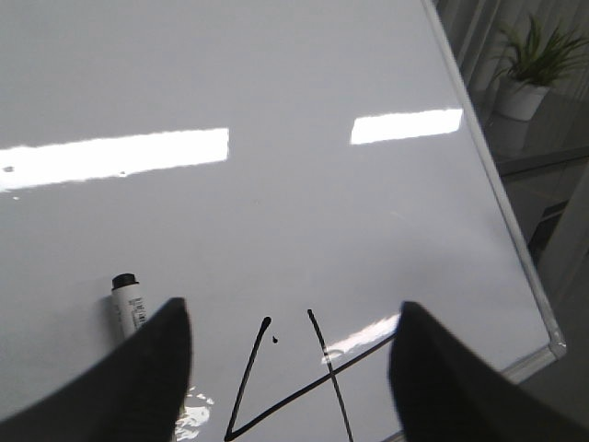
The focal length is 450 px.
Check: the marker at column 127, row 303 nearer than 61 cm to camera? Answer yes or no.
yes

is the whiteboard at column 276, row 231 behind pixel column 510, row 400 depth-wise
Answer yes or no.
yes

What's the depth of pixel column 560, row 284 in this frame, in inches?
I'd estimate 21.1 in.

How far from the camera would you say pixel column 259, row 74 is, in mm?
Close to 407 mm.

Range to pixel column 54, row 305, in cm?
Estimated at 27.0 cm.

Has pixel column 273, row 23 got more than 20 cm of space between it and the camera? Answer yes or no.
yes

